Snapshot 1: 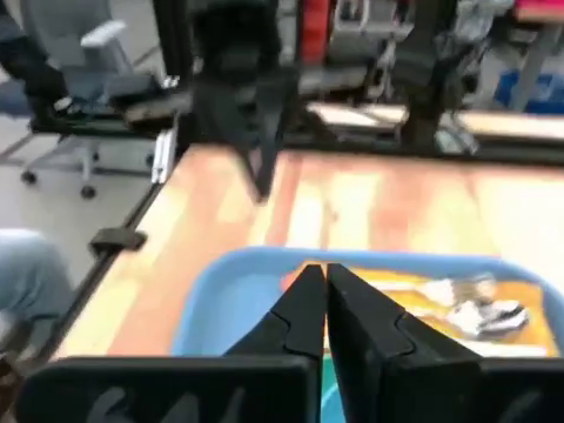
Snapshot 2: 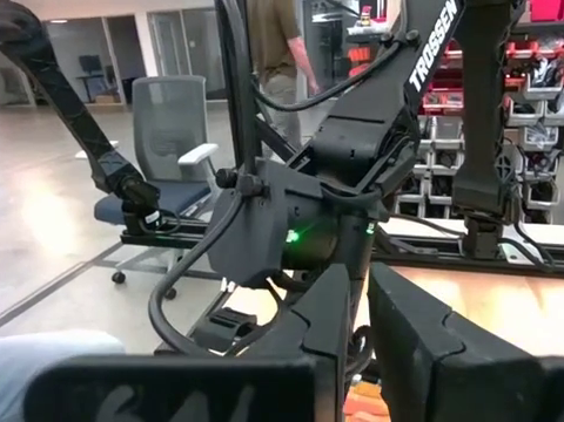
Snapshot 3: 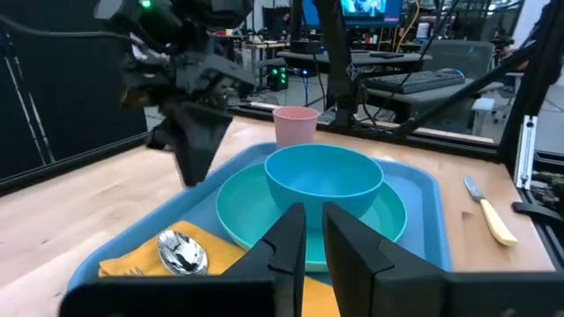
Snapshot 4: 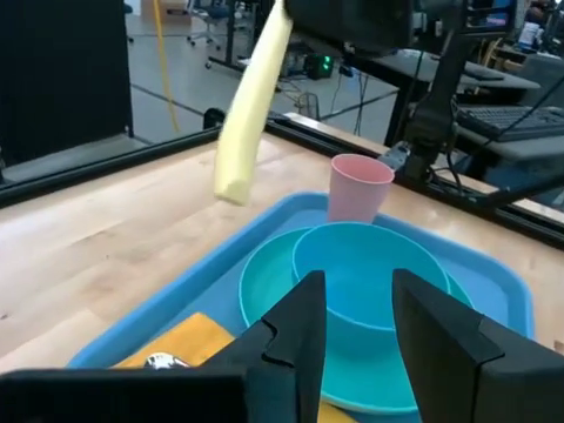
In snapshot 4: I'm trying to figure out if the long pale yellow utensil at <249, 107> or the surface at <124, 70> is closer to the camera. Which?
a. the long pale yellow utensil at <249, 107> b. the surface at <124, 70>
a
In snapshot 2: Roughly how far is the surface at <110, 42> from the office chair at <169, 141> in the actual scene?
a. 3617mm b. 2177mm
a
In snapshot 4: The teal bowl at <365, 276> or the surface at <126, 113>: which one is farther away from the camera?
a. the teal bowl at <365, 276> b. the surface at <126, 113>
b
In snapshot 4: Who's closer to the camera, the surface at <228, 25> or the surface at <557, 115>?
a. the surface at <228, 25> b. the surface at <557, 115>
b
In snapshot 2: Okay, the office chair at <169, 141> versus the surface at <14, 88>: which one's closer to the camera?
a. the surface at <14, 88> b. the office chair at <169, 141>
b
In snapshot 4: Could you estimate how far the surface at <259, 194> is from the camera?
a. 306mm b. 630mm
b
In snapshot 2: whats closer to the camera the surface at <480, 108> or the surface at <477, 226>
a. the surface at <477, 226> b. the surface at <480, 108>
b
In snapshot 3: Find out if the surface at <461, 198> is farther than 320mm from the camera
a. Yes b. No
a
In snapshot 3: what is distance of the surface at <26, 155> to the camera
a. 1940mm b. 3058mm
a
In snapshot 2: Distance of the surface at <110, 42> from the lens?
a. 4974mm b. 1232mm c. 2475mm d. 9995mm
a
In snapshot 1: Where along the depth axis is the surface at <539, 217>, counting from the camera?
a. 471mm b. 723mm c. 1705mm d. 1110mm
a
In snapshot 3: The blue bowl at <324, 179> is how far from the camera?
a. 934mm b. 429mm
b
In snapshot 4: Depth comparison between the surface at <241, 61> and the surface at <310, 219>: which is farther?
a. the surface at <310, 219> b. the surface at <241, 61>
b
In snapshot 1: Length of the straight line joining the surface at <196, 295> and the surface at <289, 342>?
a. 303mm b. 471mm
a
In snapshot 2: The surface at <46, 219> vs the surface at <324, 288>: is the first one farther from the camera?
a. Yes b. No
a
